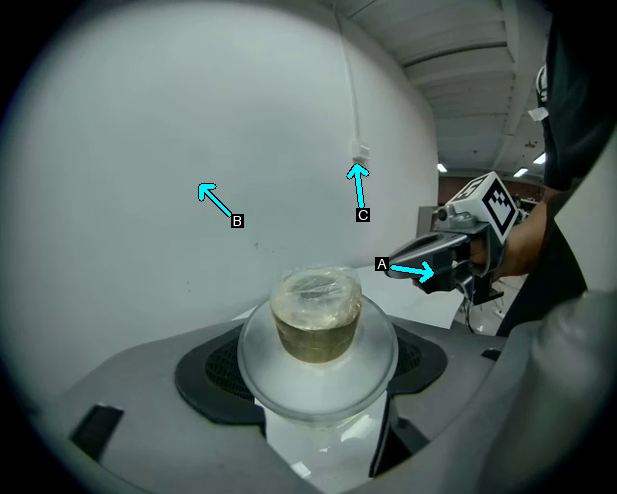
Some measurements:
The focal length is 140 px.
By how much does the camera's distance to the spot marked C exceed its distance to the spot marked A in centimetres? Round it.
50 cm
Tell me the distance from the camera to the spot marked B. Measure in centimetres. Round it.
33 cm
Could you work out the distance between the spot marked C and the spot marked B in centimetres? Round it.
65 cm
